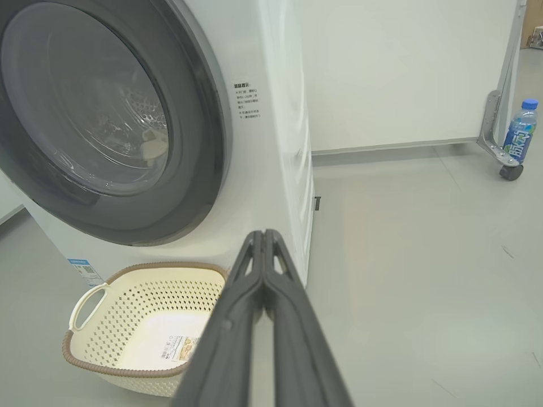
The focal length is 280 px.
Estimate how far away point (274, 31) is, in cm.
34.6
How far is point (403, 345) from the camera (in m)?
0.50
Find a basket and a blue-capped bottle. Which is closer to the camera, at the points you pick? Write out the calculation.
Basket: at (132, 343), depth ≈ 60.2 cm
Blue-capped bottle: at (522, 128), depth ≈ 84.9 cm
Compare the depths: 60.2 < 84.9
Closer to the camera: basket
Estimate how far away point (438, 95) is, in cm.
91.2
